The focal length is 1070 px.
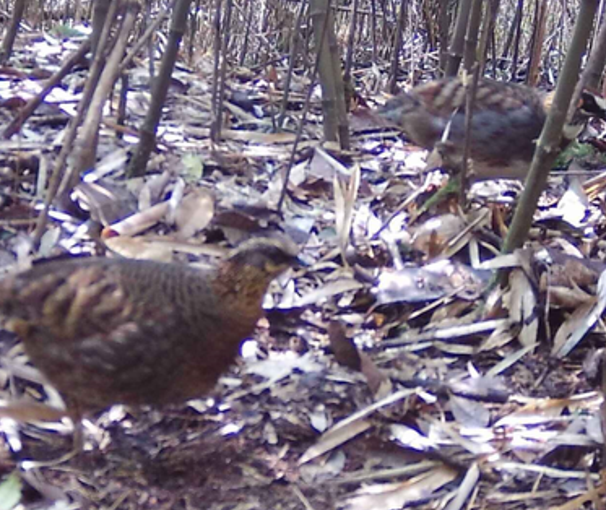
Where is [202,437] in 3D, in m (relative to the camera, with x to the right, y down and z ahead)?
(-0.22, 0.40, 2.39)

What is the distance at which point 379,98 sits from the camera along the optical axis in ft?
15.8

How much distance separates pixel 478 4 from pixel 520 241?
2.34 ft

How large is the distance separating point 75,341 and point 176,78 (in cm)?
230

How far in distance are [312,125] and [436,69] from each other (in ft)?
4.73

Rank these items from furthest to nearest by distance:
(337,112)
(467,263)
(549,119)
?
(337,112) > (467,263) > (549,119)

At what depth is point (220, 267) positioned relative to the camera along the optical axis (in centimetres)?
237

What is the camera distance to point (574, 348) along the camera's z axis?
2.71 m

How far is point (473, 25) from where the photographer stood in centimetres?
317

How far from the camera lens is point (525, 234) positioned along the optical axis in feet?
9.39

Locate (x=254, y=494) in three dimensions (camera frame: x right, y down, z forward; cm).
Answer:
(-10, 48, 218)

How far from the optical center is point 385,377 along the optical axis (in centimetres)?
255

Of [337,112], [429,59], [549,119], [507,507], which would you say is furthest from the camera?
[429,59]

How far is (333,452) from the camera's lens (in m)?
2.36

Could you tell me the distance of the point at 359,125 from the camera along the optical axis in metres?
4.35

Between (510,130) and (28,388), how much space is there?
7.28 feet

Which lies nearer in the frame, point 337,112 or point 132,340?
point 132,340

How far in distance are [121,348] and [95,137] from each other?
0.90m

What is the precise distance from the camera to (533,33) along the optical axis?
519 centimetres

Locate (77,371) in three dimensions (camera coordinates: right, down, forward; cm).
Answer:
(-46, 23, 219)

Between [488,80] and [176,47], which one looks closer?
[176,47]

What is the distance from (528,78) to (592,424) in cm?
307
